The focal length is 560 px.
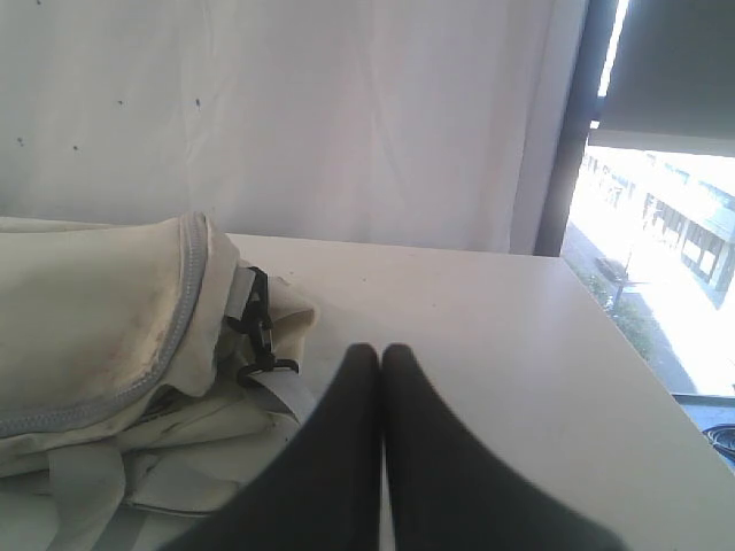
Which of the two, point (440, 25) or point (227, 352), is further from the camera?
point (440, 25)

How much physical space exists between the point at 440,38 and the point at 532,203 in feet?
0.935

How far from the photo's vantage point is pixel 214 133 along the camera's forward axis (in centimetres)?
74.1

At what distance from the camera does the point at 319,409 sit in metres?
0.091

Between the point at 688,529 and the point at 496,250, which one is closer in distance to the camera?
the point at 688,529

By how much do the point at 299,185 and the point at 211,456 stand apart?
1.484 ft

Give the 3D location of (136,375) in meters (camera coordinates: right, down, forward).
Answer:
(-0.144, 0.078, 0.356)

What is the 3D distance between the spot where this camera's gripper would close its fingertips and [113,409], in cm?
28.7

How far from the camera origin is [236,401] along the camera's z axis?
1.299 feet

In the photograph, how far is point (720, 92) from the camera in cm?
91.8

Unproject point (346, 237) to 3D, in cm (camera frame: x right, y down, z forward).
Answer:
(-2.8, -2.0, 81.2)

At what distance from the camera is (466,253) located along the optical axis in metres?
0.785

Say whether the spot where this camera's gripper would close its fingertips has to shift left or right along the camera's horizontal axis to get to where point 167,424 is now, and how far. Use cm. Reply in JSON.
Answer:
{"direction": "left", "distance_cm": 13.2}

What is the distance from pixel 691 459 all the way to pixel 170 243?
41.6 centimetres

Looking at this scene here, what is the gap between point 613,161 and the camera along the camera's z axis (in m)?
1.132

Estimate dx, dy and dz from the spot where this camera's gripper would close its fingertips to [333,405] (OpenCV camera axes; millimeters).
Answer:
(-7, -9, -29)

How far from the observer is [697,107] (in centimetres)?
92.9

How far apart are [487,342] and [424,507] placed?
513 mm

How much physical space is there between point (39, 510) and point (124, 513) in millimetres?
49

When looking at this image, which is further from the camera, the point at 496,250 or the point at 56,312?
the point at 496,250

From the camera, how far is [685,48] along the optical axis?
0.878 m

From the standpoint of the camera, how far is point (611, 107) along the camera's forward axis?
0.918m

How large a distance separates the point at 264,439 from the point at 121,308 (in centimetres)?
13.5

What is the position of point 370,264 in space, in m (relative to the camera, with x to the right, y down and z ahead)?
(0.005, 0.017, 0.715)

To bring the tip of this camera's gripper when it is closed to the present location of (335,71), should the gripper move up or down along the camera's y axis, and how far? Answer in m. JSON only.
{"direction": "up", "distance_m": 0.259}
